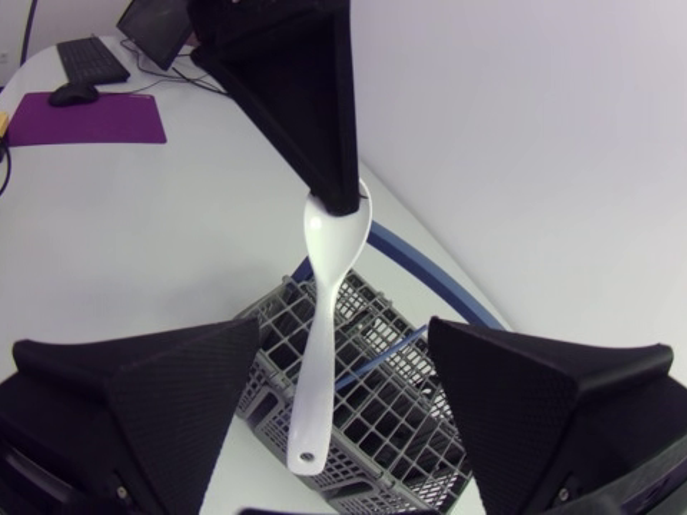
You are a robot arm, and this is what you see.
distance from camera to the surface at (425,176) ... 797 mm
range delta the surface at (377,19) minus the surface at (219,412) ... 732 mm
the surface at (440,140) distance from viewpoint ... 751 mm
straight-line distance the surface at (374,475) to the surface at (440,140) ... 750 mm
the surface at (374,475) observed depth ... 186 mm
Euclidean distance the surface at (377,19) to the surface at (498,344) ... 1069 mm
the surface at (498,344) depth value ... 63 mm
